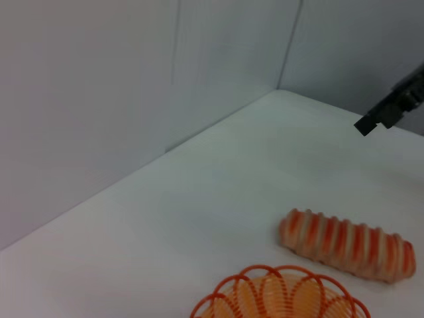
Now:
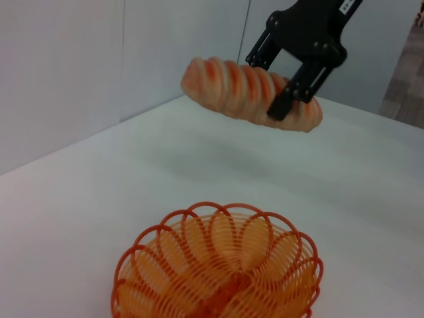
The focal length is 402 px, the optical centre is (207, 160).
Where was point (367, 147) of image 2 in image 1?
[416, 178]
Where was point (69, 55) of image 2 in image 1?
[120, 100]
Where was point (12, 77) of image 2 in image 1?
[68, 129]
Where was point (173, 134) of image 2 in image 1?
[217, 166]
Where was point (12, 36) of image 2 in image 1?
[69, 91]
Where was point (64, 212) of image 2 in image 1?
[117, 261]
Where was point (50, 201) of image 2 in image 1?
[102, 248]
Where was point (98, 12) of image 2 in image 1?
[148, 55]
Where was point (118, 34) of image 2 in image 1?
[166, 72]
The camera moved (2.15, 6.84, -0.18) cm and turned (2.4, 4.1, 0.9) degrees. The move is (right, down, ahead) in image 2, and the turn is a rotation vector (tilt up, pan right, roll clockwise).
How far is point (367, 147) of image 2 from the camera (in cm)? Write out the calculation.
Same point in image 1: (416, 178)
Lens distortion: small
Without the rotation = (416, 178) rotated by (-2.4, -4.1, -0.9) degrees = (382, 191)
Parallax in y = 191 − 147 = 44 px
Pixels from centre = 191 − 160 = 31 px
Depth = (focal length × move down − pixels from centre × move ahead) / parallax = (402 × 6.84 − 31 × (-0.18)) / 44 = (2749.68 − (-5.58)) / 44 = 2755.26 / 44 = 62.6 cm
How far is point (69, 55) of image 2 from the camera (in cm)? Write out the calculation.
Same point in image 1: (120, 100)
Lens distortion: small
Without the rotation = (120, 100) rotated by (-2.4, -4.1, -0.9) degrees = (89, 118)
Parallax in y = 118 − 55 = 63 px
Pixels from centre = 118 − 160 = -42 px
Depth = (focal length × move down − pixels from centre × move ahead) / parallax = (402 × 6.84 − (-42) × (-0.18)) / 63 = (2749.68 − 7.56) / 63 = 2742.12 / 63 = 43.5 cm
